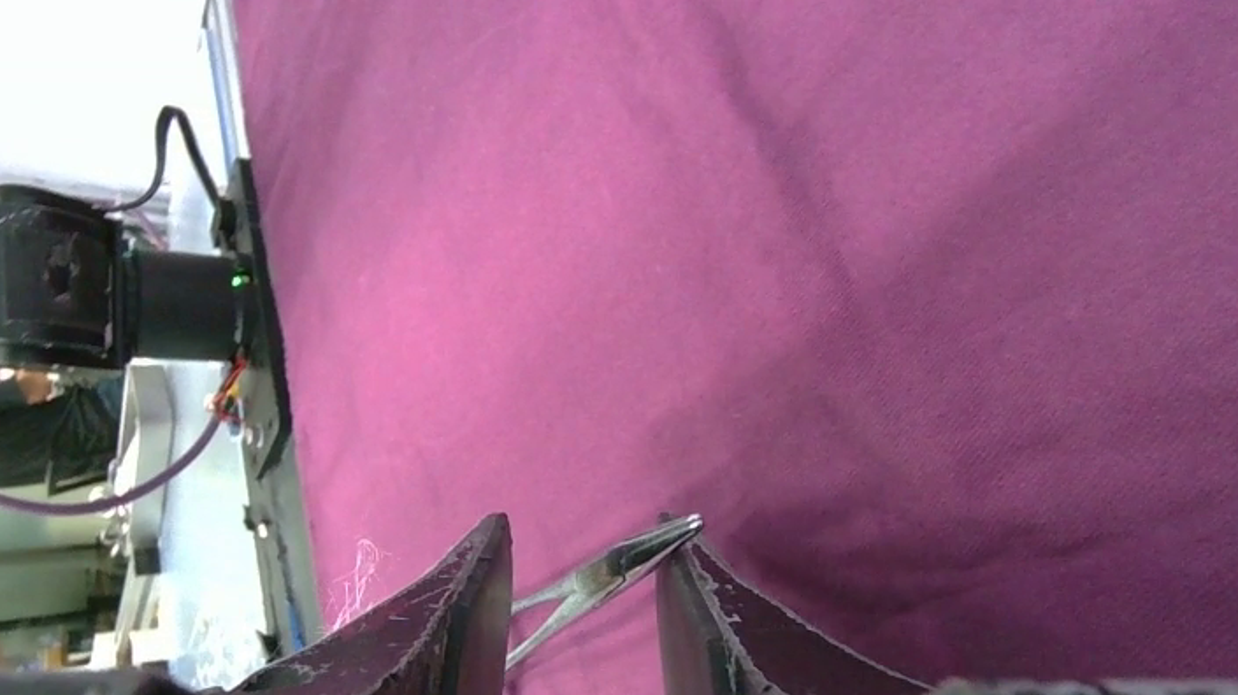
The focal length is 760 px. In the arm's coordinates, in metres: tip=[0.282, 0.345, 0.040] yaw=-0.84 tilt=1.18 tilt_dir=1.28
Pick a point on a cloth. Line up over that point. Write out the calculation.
Cloth: at (849, 274)
Spot straight below the gripper: (668, 522)
Offset right in the image ~ 0.046 m
Offset up in the image ~ 0.044 m
Image right, in the arm's axes = (cos(yaw), sin(yaw)) = (cos(-0.84), sin(-0.84)) = (0.667, -0.745)
Image up, in the arm's axes = (-sin(yaw), cos(yaw)) = (0.745, 0.667)
Move = offset right * image right + offset up * image up = 0.046 * (0.667, -0.745) + 0.044 * (0.745, 0.667) = (0.063, -0.005) m
Target = tip + move = (0.282, 0.345) + (0.063, -0.005) = (0.345, 0.340) m
Length of the move = sqrt(0.063**2 + (-0.005)**2) = 0.063 m
Lined up to begin with (within 0.02 m)? 0.063 >= 0.02, so no
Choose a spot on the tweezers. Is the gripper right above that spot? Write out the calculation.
Tweezers: at (668, 534)
Spot straight below the gripper: (668, 522)
Offset right in the image ~ 0.023 m
Offset up in the image ~ 0.001 m
Image right, in the arm's axes = (cos(yaw), sin(yaw)) = (cos(-0.84), sin(-0.84)) = (0.667, -0.745)
Image up, in the arm's axes = (-sin(yaw), cos(yaw)) = (0.745, 0.667)
Move = offset right * image right + offset up * image up = 0.023 * (0.667, -0.745) + 0.001 * (0.745, 0.667) = (0.016, -0.016) m
Target = tip + move = (0.282, 0.345) + (0.016, -0.016) = (0.298, 0.329) m
Length of the move = sqrt(0.016**2 + (-0.016)**2) = 0.023 m
Lined up (within 0.02 m)? 0.023 >= 0.02, so no
